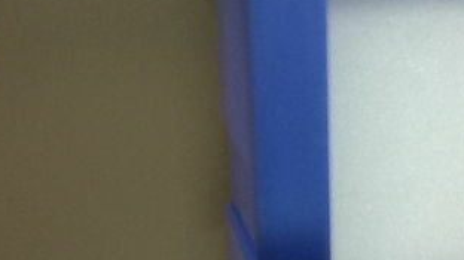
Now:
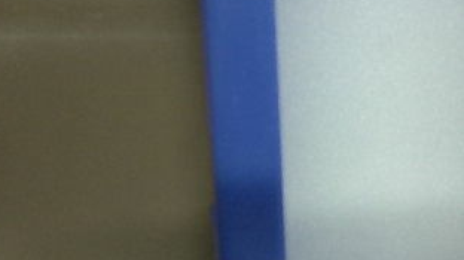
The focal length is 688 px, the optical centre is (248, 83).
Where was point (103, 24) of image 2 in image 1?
out of view
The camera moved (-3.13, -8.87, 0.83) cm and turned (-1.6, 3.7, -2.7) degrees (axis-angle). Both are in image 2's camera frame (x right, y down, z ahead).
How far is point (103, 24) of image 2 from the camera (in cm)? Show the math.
Same point in image 1: out of view, so can't triangulate
Depth by eye ≈ 26.4 cm
